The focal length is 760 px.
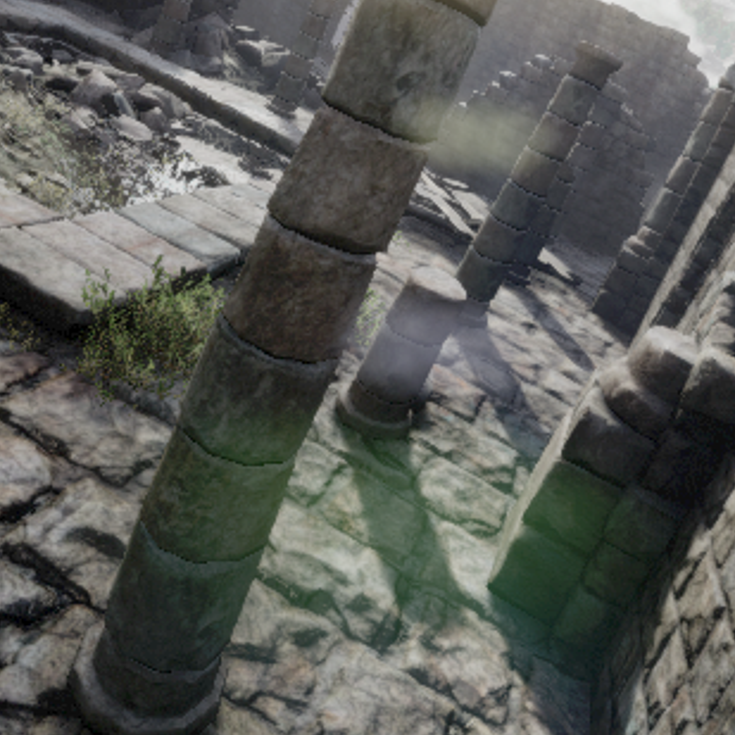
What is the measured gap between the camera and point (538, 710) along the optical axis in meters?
5.14

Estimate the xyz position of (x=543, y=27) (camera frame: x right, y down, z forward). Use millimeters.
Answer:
(6572, -12710, 26087)

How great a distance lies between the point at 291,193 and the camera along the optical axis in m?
2.99

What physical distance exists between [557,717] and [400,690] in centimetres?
107

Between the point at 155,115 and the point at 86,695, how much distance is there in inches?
416

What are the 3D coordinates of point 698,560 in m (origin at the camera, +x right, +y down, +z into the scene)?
(1.91, 1.07, 4.44)

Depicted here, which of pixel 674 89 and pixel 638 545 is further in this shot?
pixel 674 89

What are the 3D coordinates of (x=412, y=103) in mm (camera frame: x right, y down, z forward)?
(173, -997, 2728)

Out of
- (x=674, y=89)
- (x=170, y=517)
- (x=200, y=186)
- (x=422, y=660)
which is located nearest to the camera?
(x=170, y=517)

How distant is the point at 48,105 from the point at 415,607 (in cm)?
987

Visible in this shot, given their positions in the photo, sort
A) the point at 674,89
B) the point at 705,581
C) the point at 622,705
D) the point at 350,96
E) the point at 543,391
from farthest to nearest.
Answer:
1. the point at 674,89
2. the point at 543,391
3. the point at 622,705
4. the point at 705,581
5. the point at 350,96

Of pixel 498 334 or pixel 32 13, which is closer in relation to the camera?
pixel 498 334

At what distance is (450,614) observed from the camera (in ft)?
18.4

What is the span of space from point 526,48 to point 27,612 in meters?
26.9

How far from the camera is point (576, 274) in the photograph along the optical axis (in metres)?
14.5

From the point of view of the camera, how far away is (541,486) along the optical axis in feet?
18.4

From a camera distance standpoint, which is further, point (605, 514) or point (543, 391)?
point (543, 391)

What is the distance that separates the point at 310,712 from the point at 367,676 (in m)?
0.46

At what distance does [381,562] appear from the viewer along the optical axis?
18.9 ft

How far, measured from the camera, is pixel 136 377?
6.52 m

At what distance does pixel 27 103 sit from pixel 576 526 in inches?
392

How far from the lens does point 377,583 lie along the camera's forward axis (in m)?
5.57

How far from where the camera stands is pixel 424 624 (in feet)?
17.8
